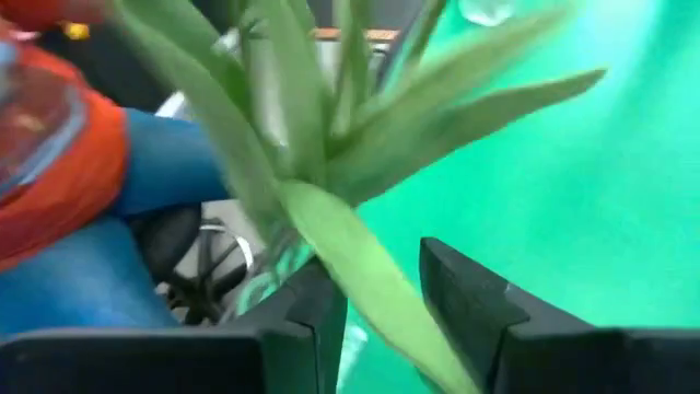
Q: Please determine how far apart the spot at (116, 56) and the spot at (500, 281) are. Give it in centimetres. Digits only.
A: 217.2
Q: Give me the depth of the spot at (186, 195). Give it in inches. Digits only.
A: 30.2
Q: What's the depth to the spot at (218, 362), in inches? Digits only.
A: 1.3
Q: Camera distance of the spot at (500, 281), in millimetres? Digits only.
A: 74
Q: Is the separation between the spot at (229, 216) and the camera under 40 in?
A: No.
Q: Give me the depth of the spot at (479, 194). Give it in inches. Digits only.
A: 12.8
